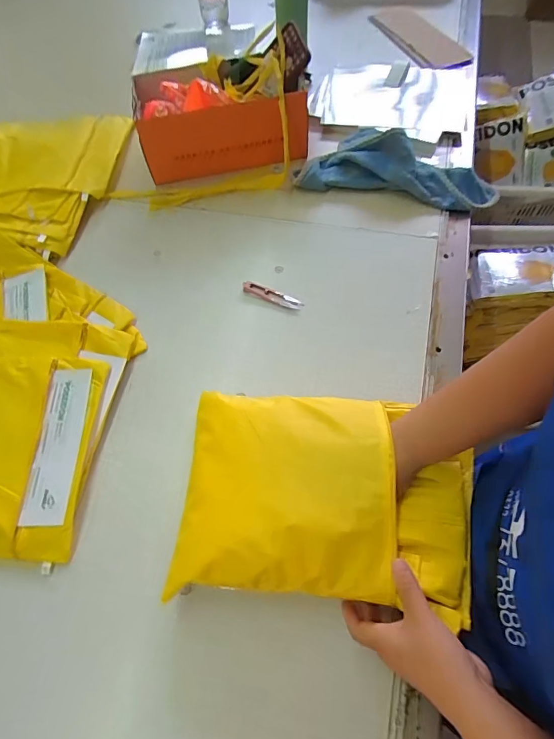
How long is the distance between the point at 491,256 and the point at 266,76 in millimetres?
1022

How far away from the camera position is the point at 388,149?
74.2 centimetres

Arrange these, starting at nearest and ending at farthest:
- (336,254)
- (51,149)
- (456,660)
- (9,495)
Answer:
(456,660) → (9,495) → (336,254) → (51,149)

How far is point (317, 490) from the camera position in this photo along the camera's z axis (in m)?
0.39

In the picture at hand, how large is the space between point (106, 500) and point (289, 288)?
41.1 cm

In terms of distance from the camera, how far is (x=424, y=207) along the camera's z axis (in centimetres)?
73.8

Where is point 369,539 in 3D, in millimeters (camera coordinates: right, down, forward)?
(89, 166, 364)

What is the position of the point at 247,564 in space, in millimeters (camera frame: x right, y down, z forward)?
(-29, 196, 373)

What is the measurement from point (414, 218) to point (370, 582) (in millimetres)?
612

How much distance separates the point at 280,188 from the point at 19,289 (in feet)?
1.60

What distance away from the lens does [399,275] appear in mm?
653

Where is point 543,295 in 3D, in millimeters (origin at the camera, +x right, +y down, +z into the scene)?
(832, -220, 1255)

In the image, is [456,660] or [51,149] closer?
[456,660]

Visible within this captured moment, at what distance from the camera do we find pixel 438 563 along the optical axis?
357 mm

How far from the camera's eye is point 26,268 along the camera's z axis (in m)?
0.67

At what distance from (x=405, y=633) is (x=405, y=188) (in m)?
0.71

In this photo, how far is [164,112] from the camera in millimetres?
707

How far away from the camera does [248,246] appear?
0.70 m

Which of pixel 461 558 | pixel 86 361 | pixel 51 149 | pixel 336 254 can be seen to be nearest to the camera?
pixel 461 558

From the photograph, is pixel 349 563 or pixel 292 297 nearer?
pixel 349 563

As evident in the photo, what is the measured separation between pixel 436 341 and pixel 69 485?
540 mm

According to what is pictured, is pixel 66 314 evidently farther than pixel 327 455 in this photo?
Yes

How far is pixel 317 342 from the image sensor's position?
60.0 cm
